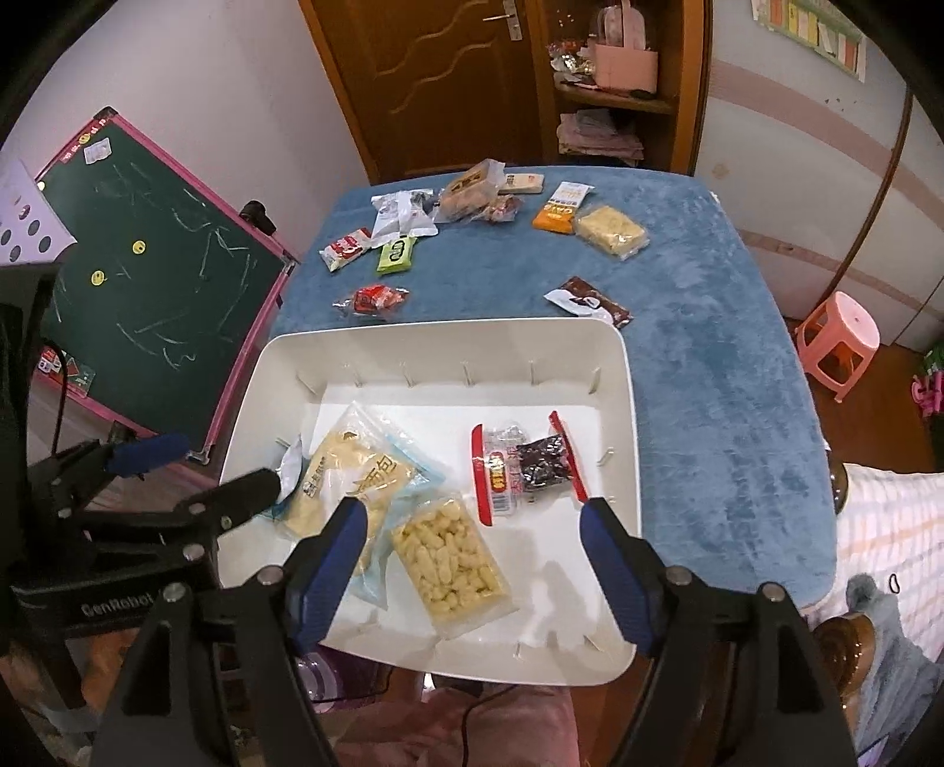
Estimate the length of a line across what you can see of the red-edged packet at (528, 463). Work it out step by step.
Real size ≈ 8.3 cm
Opposite edges: (473, 477), (574, 453)
Size in the image = √((574 − 473)² + (477 − 453)²) = 104 px
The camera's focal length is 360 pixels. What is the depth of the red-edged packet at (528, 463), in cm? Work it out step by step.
Depth = focal length × real size / size in the image = 360 × 8.3 / 104 = 28.7 cm
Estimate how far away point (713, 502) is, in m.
0.25
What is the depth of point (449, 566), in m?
0.24
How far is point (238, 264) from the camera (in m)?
0.61
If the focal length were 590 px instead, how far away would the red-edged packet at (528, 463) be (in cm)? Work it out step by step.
Depth = focal length × real size / size in the image = 590 × 8.3 / 104 = 47.1 cm
